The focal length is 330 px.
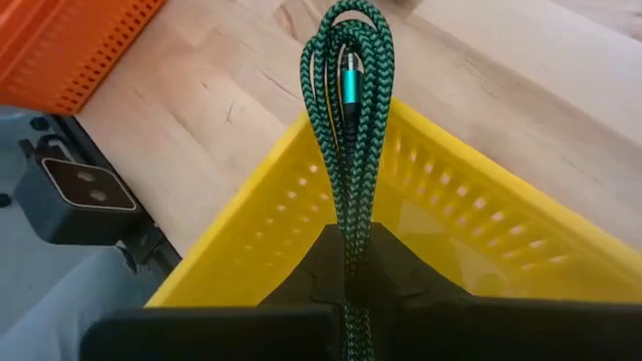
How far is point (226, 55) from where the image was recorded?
0.730 feet

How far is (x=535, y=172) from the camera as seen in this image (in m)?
0.154

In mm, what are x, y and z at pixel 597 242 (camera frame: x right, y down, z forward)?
(71, 15, 81)

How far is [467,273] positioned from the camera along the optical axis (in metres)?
0.149

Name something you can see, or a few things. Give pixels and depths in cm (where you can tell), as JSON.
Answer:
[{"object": "yellow bin", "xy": [251, 217], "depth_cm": 12.1}, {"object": "coiled green cable", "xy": [345, 119]}]

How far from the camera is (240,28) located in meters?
0.224

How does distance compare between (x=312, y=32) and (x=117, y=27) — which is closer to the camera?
(x=312, y=32)

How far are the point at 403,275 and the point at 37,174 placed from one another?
7.89 inches

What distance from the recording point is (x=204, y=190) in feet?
0.676

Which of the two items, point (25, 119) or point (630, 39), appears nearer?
point (630, 39)

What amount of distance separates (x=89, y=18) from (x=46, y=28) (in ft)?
0.087

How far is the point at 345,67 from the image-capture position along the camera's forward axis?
3.81 inches

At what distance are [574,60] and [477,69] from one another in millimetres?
43

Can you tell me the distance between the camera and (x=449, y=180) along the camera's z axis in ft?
0.381

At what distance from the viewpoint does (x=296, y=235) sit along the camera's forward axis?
6.04 inches

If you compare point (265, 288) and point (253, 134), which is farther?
point (253, 134)

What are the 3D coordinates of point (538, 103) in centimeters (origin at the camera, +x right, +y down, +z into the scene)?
(10.9, -4.0, 15.9)

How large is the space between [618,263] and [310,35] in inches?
7.36
